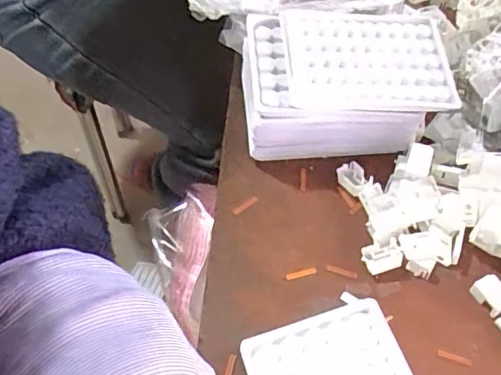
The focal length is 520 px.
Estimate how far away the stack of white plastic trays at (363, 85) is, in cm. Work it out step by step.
Opposite edges: (241, 85), (455, 85)
True size ≈ 17.1 cm
Size in pixels = 455 - 241 = 214 px
Distance from the camera = focal length · true size / size in pixels = 520 · 17.1 / 214 = 41.6 cm
